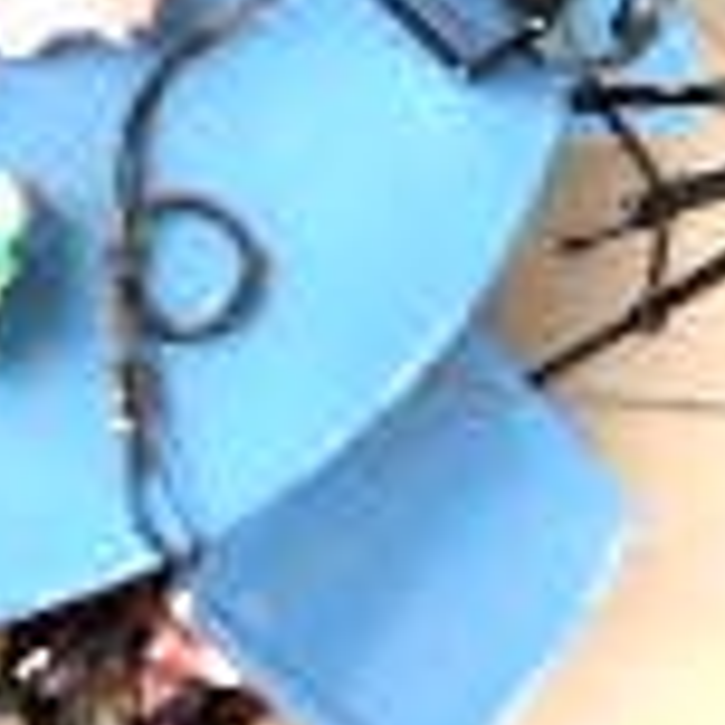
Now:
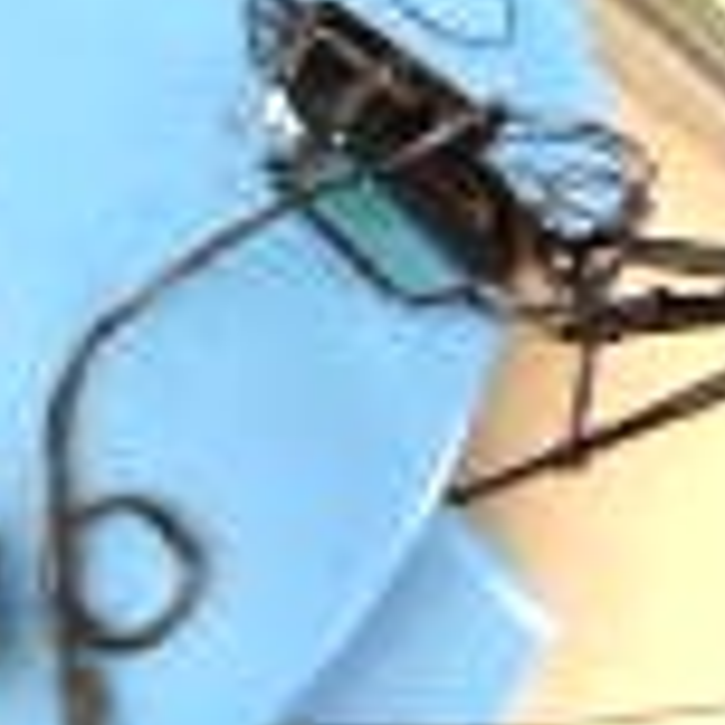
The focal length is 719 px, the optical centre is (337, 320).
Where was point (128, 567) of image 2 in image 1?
[194, 262]
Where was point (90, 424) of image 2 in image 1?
[167, 130]
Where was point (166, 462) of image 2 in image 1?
[237, 184]
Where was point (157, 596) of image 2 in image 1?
[219, 292]
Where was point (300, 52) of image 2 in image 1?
out of view
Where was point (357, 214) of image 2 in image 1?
out of view
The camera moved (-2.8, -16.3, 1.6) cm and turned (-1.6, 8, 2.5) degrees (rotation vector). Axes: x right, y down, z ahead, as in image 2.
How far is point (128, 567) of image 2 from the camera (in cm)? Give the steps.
Same point in image 1: (194, 262)
Lens distortion: too large to triangulate
Depth by eye ≈ 36.7 cm
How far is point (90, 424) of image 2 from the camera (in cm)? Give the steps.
Same point in image 1: (167, 130)
Lens distortion: too large to triangulate
Depth by eye ≈ 36.7 cm
